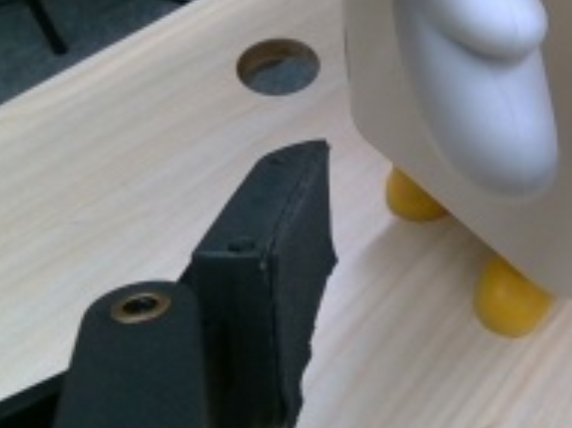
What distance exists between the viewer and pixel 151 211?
13.74 inches

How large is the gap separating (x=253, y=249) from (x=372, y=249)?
251mm

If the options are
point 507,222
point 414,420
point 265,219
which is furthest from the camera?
point 414,420

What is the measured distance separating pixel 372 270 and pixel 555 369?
3.79 inches

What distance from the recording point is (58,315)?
0.32 meters

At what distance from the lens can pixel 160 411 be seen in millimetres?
60

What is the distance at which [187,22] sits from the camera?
0.43 meters

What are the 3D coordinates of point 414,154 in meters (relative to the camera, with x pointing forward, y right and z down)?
(0.247, 0.050, -0.023)

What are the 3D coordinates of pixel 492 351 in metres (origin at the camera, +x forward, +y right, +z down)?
(0.287, 0.093, 0.063)

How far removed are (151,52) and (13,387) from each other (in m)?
0.20

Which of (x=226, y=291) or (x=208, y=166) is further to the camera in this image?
(x=208, y=166)

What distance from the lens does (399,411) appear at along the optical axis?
0.28 m

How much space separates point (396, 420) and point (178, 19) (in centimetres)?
28.7

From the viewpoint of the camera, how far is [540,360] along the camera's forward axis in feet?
0.93

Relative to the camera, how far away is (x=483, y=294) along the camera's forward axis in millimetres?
290

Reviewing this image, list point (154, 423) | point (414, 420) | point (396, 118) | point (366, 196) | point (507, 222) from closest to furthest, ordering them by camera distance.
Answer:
point (154, 423)
point (507, 222)
point (396, 118)
point (414, 420)
point (366, 196)

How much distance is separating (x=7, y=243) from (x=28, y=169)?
0.150 ft

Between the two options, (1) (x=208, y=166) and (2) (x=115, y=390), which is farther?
(1) (x=208, y=166)

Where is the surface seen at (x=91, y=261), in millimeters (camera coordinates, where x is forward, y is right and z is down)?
(336, -89, 22)

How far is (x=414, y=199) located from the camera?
1.054 ft

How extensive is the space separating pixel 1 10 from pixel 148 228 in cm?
128.1

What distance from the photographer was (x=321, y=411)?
11.14 inches

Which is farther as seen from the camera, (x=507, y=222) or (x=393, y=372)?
(x=393, y=372)
